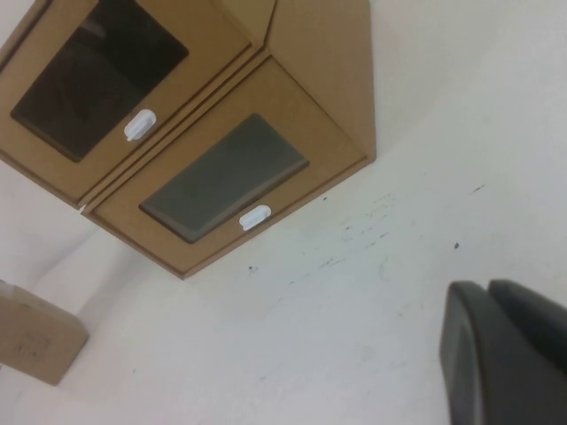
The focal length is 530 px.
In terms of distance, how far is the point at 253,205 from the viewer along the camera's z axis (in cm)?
55.8

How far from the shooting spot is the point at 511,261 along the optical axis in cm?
32.2

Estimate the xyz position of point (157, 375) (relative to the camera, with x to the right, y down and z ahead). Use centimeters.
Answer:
(-12.5, 16.6, 56.6)

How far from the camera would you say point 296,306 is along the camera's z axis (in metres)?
0.454

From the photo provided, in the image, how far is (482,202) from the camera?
36.8 centimetres

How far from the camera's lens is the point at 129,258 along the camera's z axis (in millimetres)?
884

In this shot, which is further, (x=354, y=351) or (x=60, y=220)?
(x=60, y=220)

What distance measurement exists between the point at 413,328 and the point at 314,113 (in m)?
0.211

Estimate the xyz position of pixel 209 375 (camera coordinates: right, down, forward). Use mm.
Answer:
(-61, 144, 489)

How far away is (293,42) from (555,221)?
0.259m

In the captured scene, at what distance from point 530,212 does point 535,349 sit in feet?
0.909

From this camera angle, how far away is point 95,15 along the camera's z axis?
1.368ft

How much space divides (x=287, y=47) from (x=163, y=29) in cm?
10.1

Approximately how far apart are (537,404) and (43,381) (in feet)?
2.632

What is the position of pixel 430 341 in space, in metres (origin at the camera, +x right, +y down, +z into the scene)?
(0.094, 0.076, 0.330)

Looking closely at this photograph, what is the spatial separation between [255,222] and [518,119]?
0.277 meters

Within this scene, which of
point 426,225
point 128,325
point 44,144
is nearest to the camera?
point 426,225

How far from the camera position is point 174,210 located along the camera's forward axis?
0.571 metres

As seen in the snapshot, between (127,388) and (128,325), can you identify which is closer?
(127,388)

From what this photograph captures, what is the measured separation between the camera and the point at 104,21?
1.378 ft

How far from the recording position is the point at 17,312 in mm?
722

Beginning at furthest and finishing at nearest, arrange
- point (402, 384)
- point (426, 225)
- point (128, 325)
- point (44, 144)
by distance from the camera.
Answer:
1. point (128, 325)
2. point (44, 144)
3. point (426, 225)
4. point (402, 384)

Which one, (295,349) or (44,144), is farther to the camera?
(44,144)
